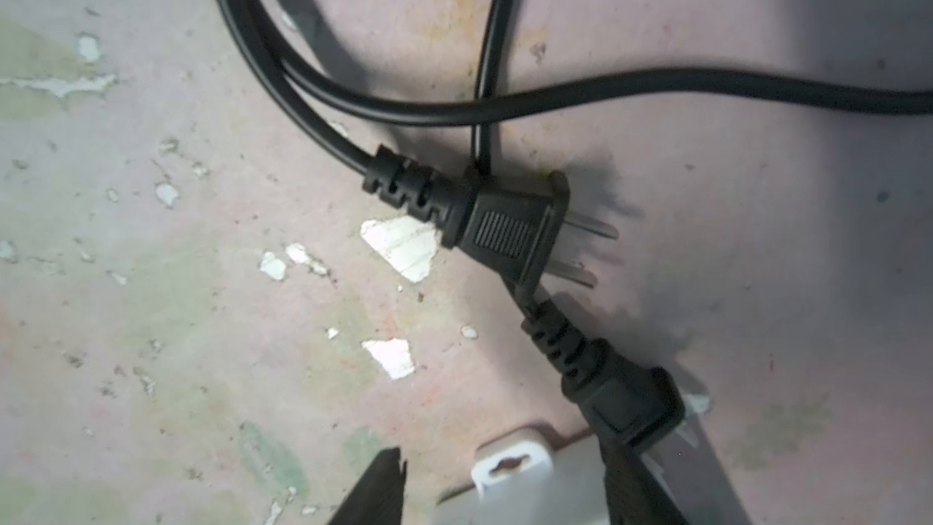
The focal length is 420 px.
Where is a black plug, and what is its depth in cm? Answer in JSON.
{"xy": [625, 398], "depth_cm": 11.6}
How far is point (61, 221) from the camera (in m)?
0.12
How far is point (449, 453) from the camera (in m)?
0.14
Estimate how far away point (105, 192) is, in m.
0.11
